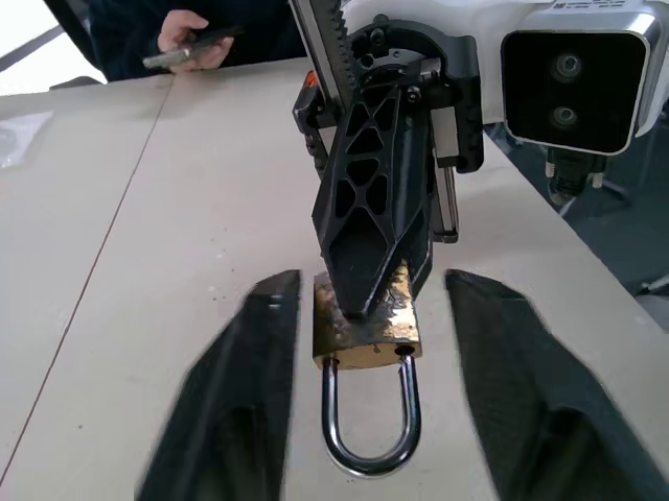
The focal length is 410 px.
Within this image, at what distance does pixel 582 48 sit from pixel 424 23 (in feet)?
0.16

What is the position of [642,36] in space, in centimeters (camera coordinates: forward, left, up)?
(10.5, -7.9, 5.6)

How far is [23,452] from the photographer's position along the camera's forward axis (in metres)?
0.22

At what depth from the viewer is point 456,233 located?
16.7 centimetres

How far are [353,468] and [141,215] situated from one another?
355 mm

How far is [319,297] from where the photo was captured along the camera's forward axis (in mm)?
98

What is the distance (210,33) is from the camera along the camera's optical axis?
0.59m

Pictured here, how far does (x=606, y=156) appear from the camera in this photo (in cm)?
14.3

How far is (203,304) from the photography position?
0.29 metres

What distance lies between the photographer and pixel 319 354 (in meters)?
0.09

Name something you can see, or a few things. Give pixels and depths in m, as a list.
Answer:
- padlock (366,325): 0.085 m

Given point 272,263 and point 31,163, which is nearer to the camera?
point 272,263

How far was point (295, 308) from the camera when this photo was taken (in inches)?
3.82

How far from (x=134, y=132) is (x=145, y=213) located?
194 mm

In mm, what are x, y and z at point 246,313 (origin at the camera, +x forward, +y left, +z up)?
(88, 19, -13)

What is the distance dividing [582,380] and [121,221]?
15.35 inches

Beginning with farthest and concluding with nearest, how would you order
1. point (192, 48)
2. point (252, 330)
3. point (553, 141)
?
1. point (192, 48)
2. point (553, 141)
3. point (252, 330)

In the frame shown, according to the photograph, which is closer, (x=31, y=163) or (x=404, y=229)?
(x=404, y=229)
